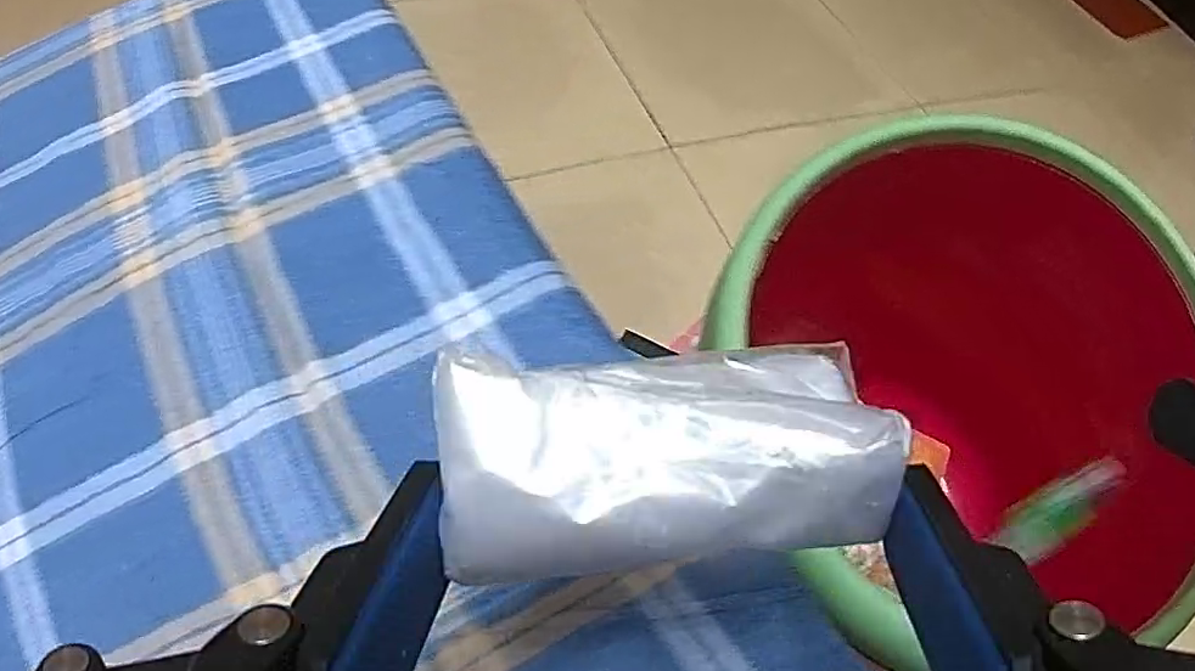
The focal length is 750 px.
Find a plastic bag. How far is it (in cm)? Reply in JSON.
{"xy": [666, 462], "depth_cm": 10.5}
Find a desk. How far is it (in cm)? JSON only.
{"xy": [79, 327], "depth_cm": 17.5}
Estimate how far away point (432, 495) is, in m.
0.102
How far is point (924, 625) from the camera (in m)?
0.093
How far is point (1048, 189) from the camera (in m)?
0.330
